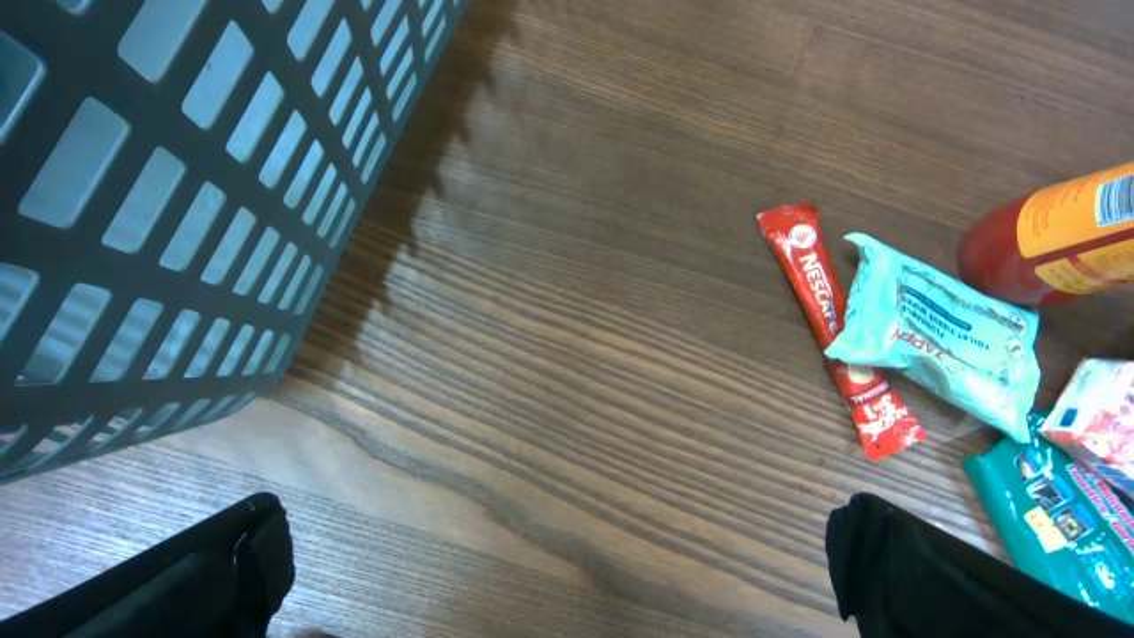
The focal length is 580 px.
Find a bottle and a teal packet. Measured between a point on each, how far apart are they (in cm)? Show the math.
Bottle: at (1046, 250), depth ≈ 28.6 cm
Teal packet: at (931, 328), depth ≈ 30.3 cm
Offset across the image ≈ 6.2 cm
Depth offset = 30.3 − 28.6 = 1.7 cm
Straight-line distance = √(offset across the image² + depth offset²) = √(6.2² + 1.7²) = 6.4 cm
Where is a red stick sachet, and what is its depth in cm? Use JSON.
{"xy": [888, 426], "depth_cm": 31.7}
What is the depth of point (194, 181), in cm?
16.4
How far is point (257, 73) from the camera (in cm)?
16.9
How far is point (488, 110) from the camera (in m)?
0.344
